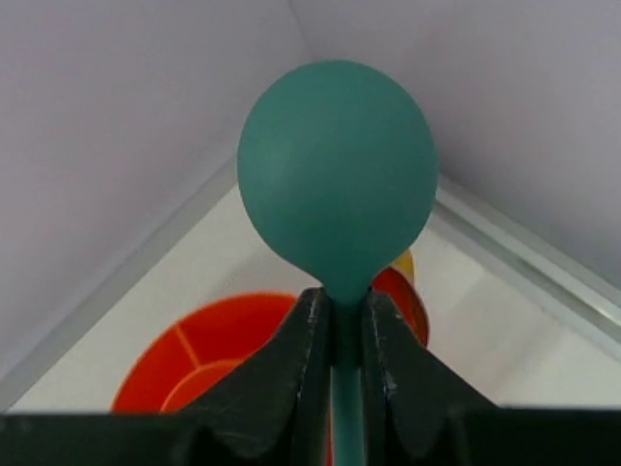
Relative to the camera, the teal spoon at pixel (338, 174) sits at a depth of 5.0 inches.
Relative to the camera, the spot at pixel (45, 72) sits at a depth of 15.1 inches.
Relative to the camera, the spot at pixel (144, 314) sits at a depth of 18.4 inches.
Relative to the camera, the spot at pixel (107, 106) sits at a depth of 16.7 inches.
Relative to the camera, the spot at pixel (49, 131) sits at a depth of 16.0 inches.
